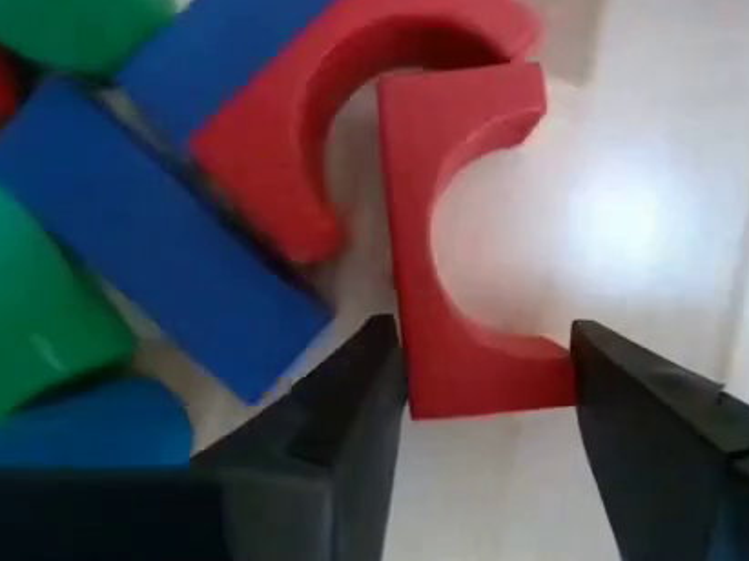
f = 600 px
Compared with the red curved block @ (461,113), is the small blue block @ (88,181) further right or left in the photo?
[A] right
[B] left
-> [B] left
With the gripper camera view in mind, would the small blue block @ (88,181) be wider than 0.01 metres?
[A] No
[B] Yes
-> [B] Yes
